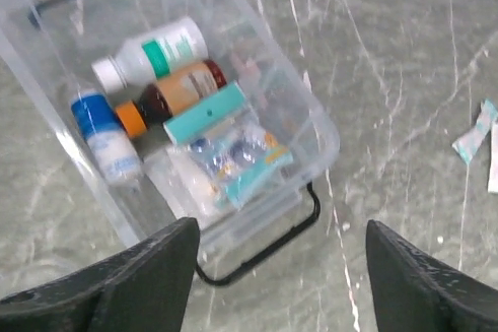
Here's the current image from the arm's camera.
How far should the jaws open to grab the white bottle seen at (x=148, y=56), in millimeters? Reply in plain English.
Edge to edge, the white bottle seen at (x=148, y=56) spans 40 mm.
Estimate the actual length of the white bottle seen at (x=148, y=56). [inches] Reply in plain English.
The longest measurement of the white bottle seen at (x=148, y=56) is around 3.9 in.
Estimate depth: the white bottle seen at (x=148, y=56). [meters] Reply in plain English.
Along the camera's viewing axis, the white bottle seen at (x=148, y=56) is 0.352 m out.
